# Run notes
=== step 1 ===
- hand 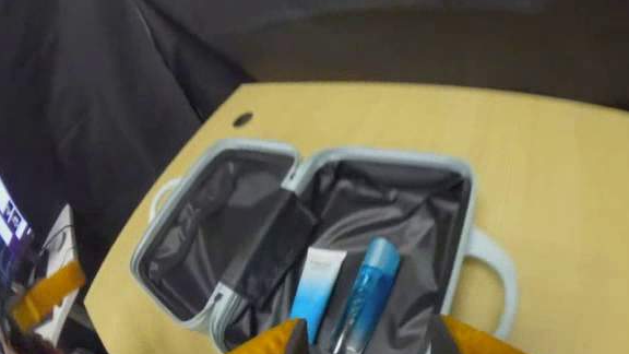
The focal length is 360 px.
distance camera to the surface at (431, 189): 39.5 centimetres.
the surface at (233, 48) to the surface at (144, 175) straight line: 48.5 centimetres.
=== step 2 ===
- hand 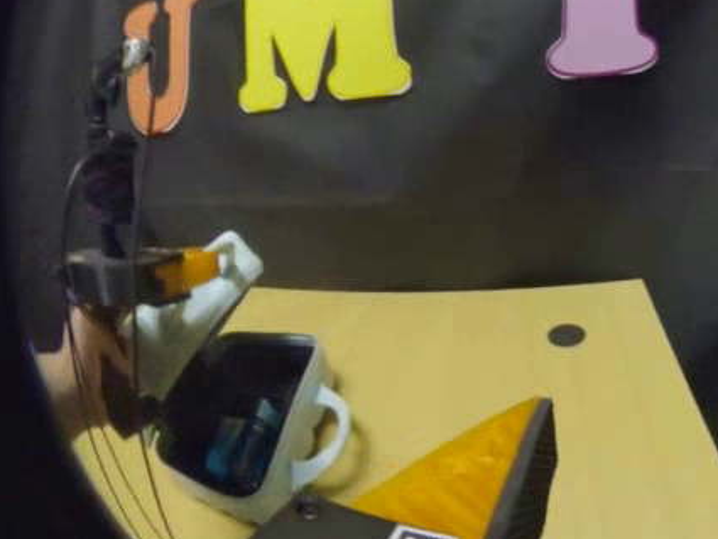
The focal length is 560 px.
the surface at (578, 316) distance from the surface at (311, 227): 47.2 centimetres.
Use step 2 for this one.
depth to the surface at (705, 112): 65.8 centimetres.
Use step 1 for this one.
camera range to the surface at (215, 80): 70.9 centimetres.
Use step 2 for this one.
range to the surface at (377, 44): 78.1 centimetres.
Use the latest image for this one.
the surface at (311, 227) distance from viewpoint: 95.3 centimetres.
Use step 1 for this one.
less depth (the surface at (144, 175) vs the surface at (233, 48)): The surface at (233, 48).
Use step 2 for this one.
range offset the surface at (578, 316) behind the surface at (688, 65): 16.2 centimetres.
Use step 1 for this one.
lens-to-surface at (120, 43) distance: 62.8 centimetres.
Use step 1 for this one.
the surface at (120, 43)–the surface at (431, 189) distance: 68.7 centimetres.
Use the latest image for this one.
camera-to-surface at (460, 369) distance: 75.3 centimetres.
